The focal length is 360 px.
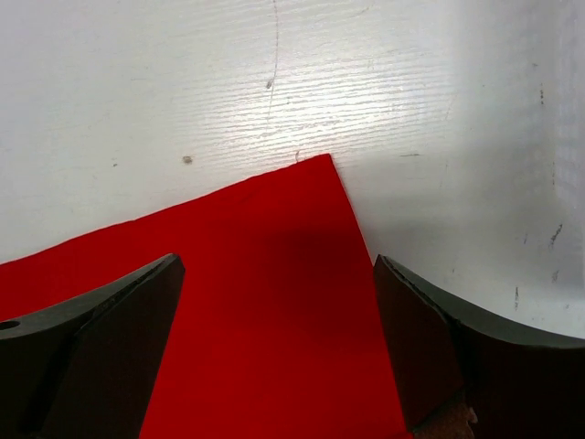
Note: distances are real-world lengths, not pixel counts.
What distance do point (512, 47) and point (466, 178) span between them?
0.244ft

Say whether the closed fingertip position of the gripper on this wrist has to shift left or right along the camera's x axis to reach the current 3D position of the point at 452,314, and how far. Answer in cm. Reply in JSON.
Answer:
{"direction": "right", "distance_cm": 4.5}

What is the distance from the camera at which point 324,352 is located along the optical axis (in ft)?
0.823

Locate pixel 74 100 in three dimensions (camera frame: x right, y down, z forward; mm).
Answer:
(-152, -87, 247)

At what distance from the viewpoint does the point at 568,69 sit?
19.1cm

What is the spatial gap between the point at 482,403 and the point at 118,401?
0.295 ft

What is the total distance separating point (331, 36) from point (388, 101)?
51 millimetres

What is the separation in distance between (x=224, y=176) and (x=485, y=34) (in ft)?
0.571

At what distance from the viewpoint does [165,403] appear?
282 mm

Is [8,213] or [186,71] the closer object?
[186,71]

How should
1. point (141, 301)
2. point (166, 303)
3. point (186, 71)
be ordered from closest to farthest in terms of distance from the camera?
point (141, 301), point (166, 303), point (186, 71)

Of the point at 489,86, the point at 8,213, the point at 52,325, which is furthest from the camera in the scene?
the point at 8,213

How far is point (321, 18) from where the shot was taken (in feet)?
0.686

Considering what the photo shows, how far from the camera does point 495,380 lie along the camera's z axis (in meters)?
0.063

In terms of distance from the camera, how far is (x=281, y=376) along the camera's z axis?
26.1 cm

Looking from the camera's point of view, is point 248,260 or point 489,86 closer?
point 489,86

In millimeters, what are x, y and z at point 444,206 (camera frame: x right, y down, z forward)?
(93, -11, 217)

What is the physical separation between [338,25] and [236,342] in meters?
0.221

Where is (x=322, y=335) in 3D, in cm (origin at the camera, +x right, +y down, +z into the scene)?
(2.0, 7.6, 24.8)

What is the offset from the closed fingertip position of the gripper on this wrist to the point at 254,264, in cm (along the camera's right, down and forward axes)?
(-2.0, 1.1, 9.7)

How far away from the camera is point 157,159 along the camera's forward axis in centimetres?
24.5

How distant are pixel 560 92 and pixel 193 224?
0.767ft

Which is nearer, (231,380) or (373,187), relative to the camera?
(373,187)

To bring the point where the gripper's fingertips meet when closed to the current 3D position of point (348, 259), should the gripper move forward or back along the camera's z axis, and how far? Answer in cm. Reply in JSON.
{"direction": "forward", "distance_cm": 8.5}

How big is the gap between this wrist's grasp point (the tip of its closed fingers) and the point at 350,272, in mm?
98

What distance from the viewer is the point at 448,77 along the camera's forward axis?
203 millimetres

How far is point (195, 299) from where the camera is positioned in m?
0.259
